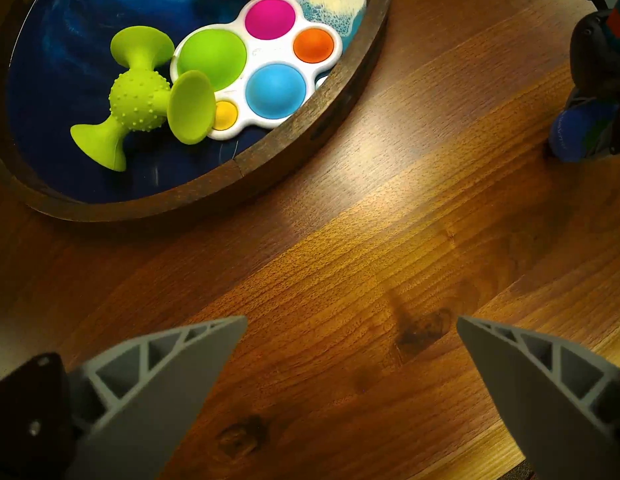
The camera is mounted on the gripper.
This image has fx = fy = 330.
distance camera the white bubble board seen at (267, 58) 0.254 meters
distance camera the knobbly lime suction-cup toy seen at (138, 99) 0.220 meters
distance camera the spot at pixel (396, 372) 0.243 meters
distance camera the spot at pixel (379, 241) 0.253 meters
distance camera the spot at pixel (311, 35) 0.251 meters
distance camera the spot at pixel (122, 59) 0.241 meters
